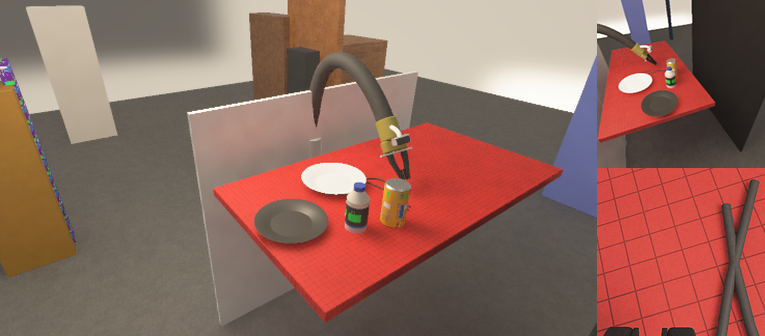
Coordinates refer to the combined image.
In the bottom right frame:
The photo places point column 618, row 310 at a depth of 167 millimeters.
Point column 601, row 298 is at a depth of 171 millimeters.
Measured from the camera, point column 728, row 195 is 185 millimeters away.
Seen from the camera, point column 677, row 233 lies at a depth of 180 millimeters.
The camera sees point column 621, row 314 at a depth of 166 millimeters.
